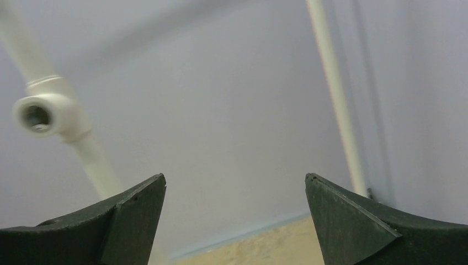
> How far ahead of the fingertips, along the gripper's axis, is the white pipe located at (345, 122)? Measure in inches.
10
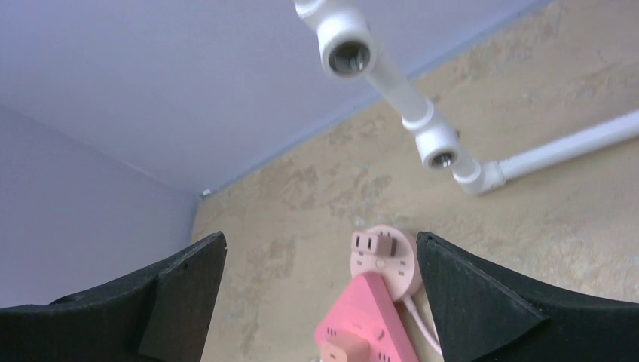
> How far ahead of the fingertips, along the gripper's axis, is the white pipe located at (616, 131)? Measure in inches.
7
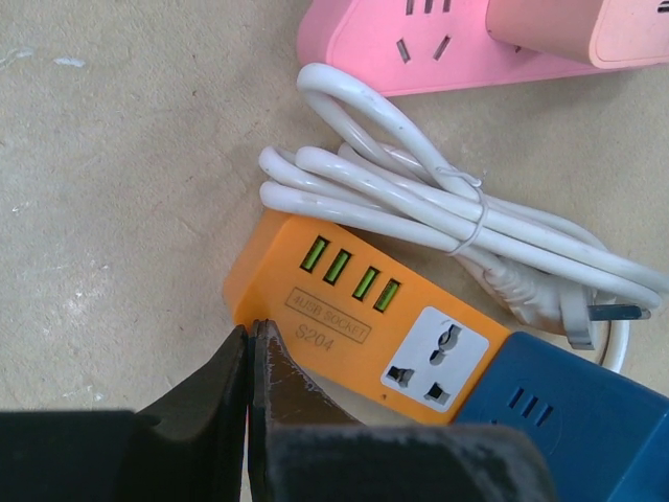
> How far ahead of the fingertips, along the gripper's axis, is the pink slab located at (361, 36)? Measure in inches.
2
